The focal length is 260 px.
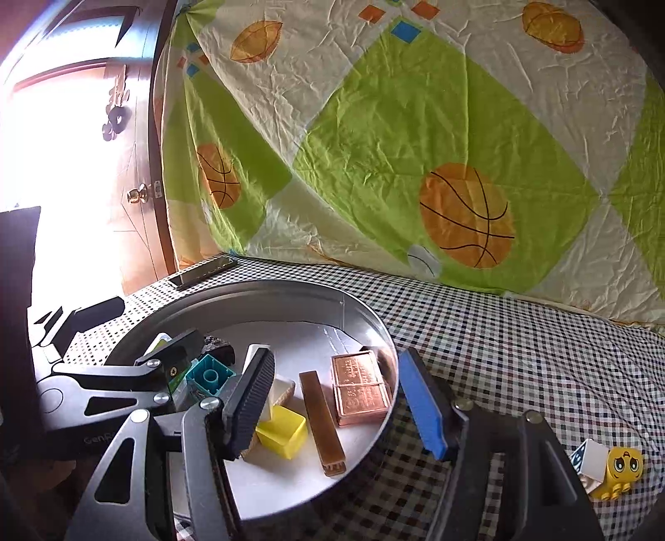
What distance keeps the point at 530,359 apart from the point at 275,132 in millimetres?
545

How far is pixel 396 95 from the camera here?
29.4 cm

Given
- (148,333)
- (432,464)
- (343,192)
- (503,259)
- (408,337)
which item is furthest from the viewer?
(343,192)

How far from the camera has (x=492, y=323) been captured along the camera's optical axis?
1.020 feet

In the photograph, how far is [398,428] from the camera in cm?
18.7

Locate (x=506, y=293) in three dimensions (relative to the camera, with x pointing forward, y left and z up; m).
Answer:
(0.363, -0.290, -0.011)

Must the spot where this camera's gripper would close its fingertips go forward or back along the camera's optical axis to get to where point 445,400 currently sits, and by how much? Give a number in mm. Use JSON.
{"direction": "back", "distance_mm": 52}

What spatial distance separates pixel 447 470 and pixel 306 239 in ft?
1.47

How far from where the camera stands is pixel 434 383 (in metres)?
0.09

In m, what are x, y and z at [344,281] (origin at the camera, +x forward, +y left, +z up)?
(0.451, -0.016, 0.009)

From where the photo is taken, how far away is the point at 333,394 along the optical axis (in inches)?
8.08

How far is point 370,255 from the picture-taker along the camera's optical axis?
463mm

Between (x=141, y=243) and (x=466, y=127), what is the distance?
40.13 inches

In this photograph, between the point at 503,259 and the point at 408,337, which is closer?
the point at 408,337

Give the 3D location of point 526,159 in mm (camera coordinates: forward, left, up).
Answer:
(252, -271, 181)

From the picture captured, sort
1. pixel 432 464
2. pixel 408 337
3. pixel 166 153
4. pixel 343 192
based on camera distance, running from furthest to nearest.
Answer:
pixel 166 153, pixel 343 192, pixel 408 337, pixel 432 464

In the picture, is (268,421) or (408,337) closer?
(268,421)

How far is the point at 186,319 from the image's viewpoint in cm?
27.2

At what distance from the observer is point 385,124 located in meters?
0.32

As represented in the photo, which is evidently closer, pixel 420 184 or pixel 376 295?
pixel 420 184

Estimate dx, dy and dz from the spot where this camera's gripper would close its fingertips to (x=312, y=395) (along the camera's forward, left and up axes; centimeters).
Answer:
(6.1, 2.0, -5.1)

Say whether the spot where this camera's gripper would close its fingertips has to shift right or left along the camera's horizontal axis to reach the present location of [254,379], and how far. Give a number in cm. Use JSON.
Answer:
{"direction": "left", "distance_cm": 3.3}

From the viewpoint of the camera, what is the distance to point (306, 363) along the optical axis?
25.7cm

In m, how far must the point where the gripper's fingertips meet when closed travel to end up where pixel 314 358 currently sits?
0.14

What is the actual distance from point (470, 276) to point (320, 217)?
0.943 feet

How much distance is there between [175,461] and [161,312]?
0.542ft

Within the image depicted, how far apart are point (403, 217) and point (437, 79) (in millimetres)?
233
